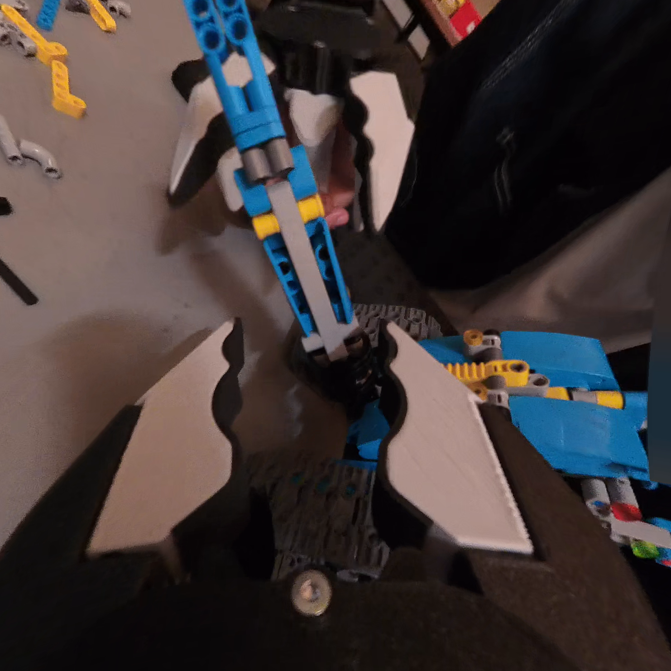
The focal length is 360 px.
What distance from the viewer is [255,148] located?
0.373ft

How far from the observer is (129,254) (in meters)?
0.199

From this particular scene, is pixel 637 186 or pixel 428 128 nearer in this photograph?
pixel 637 186

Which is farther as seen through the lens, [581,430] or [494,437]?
[581,430]

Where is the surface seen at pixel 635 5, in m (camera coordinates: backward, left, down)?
(-0.275, -0.202, -0.224)

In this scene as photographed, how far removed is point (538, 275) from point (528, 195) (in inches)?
2.92

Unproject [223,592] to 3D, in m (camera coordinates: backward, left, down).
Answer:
(-0.048, 0.016, 0.036)

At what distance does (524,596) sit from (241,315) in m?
0.210

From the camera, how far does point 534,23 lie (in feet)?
1.012

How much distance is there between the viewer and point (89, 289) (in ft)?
0.576

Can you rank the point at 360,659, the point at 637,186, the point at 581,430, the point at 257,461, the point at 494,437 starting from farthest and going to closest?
the point at 637,186 → the point at 257,461 → the point at 581,430 → the point at 494,437 → the point at 360,659

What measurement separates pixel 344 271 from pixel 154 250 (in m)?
0.154

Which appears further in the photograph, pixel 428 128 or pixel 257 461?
pixel 428 128

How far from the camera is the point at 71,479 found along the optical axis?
67 millimetres

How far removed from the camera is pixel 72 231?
183 mm

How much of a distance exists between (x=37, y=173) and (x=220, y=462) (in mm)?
202

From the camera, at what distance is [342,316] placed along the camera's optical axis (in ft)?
0.484

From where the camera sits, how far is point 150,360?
18.1 centimetres

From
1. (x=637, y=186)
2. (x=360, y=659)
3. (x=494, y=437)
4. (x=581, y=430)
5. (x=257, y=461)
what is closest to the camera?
(x=360, y=659)

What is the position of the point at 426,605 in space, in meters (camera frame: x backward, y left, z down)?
(-0.049, -0.012, 0.037)

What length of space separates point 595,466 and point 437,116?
0.352m

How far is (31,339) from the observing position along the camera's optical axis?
14.8 centimetres

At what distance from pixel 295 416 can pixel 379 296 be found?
0.147 meters
